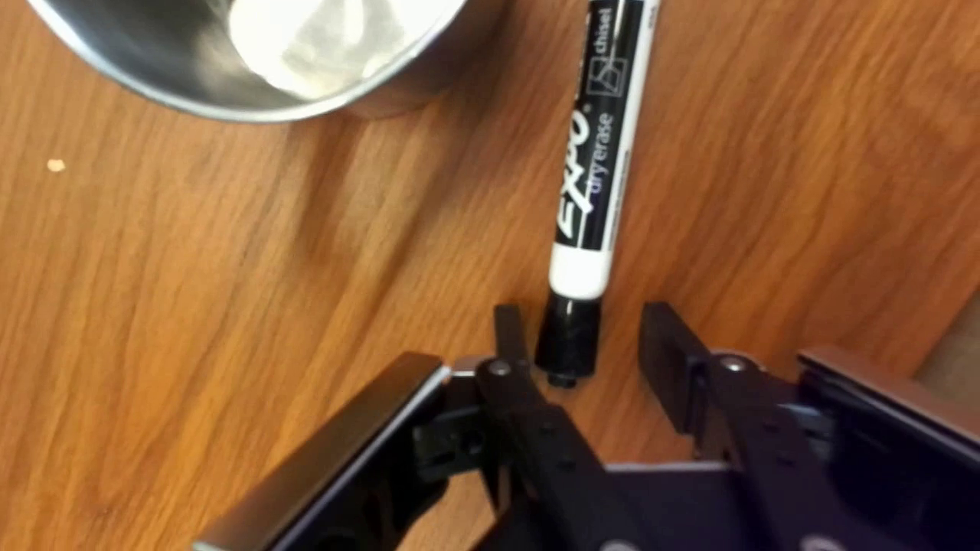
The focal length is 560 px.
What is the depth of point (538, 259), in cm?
16.8
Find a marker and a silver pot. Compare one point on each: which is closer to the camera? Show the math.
Marker: pixel (601, 130), depth ≈ 14.6 cm
Silver pot: pixel (398, 64), depth ≈ 9.5 cm
Compare the depths: 9.5 < 14.6
Closer to the camera: silver pot
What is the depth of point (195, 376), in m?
0.188
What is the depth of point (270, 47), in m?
0.160
